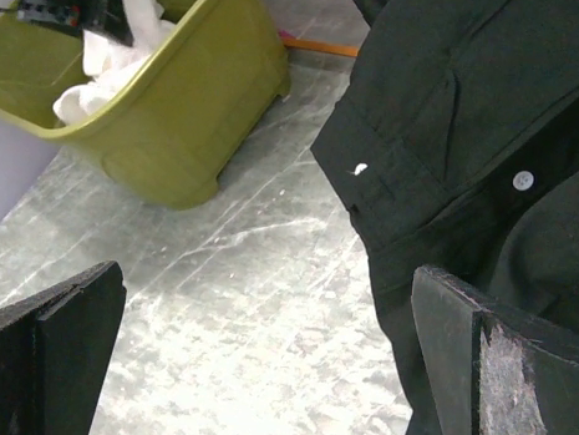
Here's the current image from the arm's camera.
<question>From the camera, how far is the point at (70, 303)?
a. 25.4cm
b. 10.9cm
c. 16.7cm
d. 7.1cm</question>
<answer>b</answer>
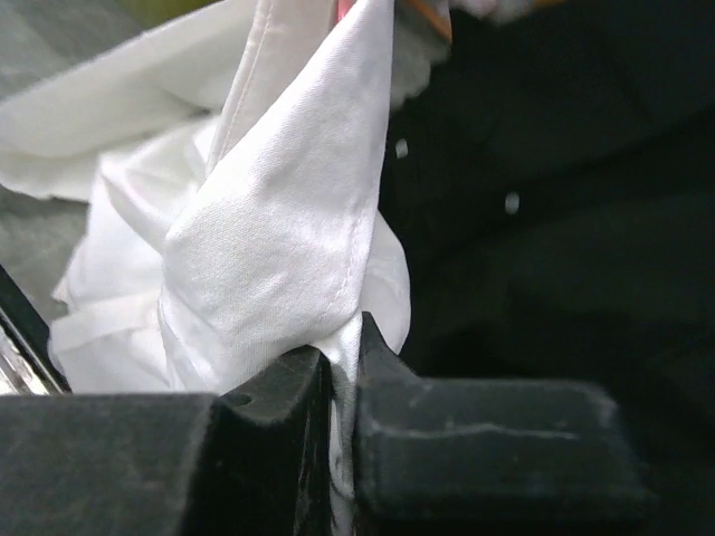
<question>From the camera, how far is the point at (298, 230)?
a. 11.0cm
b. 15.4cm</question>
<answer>a</answer>
